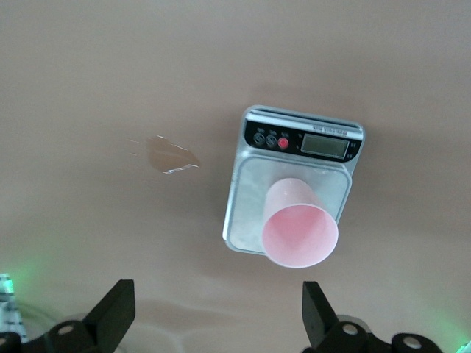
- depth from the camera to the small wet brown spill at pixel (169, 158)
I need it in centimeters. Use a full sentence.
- The camera is separated from the small wet brown spill at pixel (169, 158) by 38.0 cm.
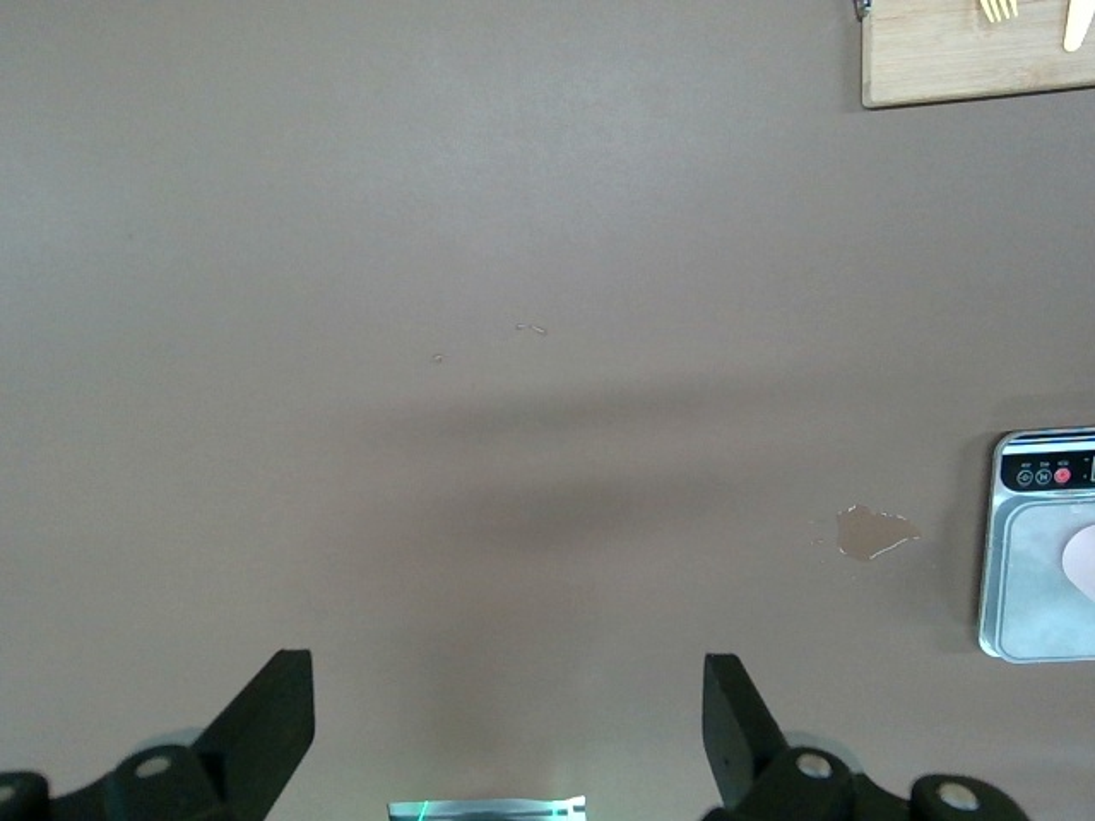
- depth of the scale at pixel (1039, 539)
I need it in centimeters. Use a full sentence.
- The camera is separated from the scale at pixel (1039, 539) by 52.8 cm.
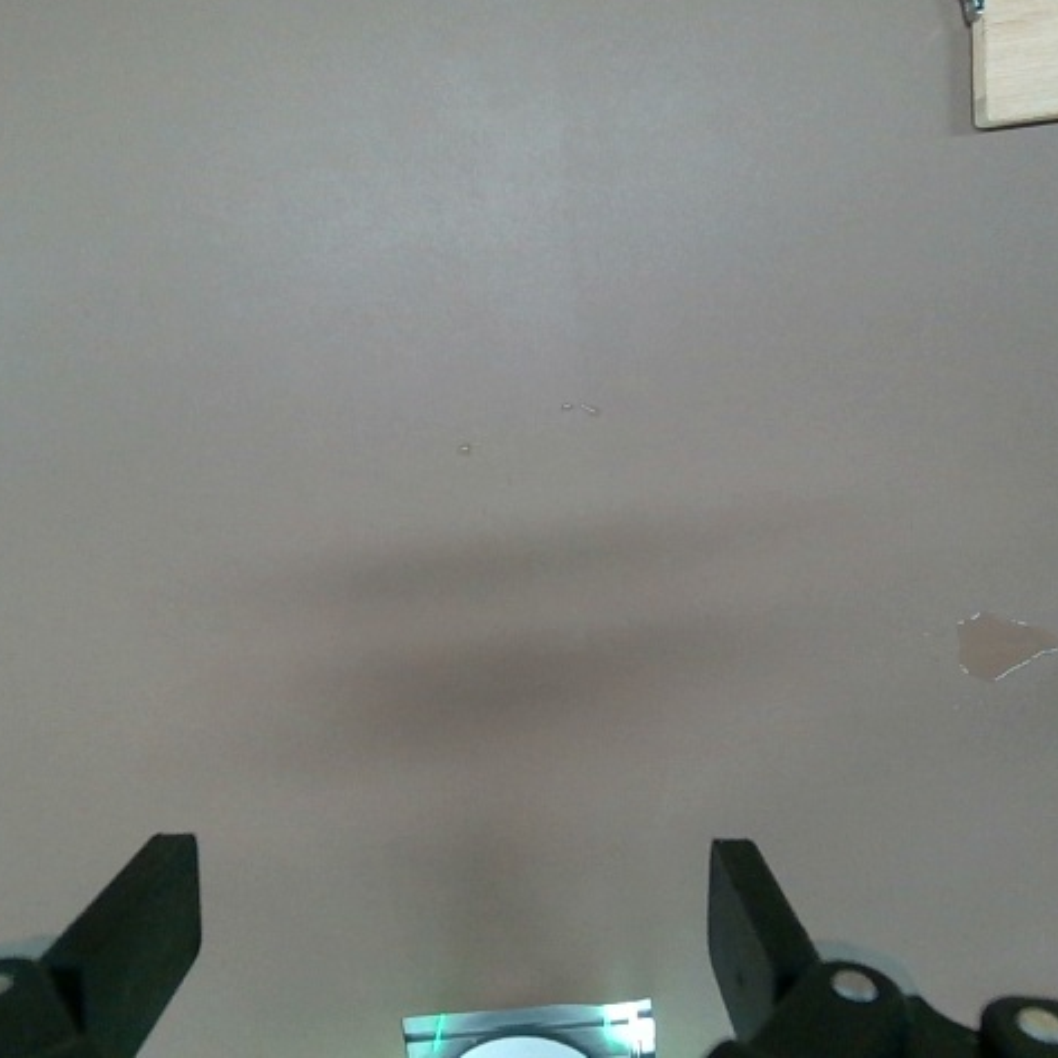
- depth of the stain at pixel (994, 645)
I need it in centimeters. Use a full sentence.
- The camera is separated from the stain at pixel (994, 645) by 60.2 cm.
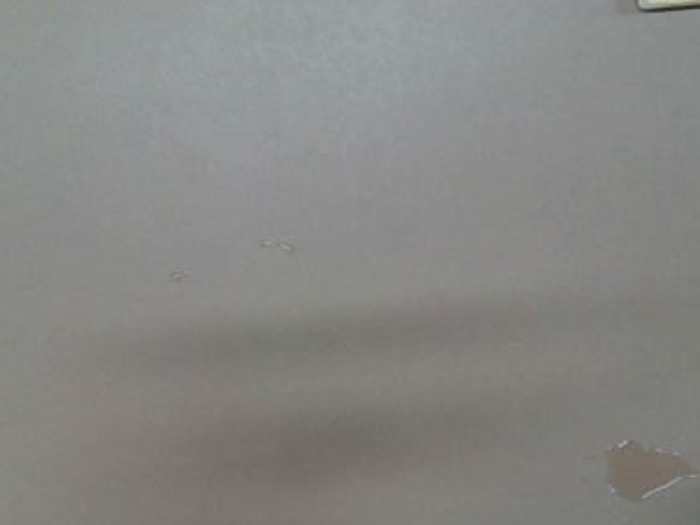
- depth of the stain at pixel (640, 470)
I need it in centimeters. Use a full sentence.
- The camera is separated from the stain at pixel (640, 470) by 56.4 cm.
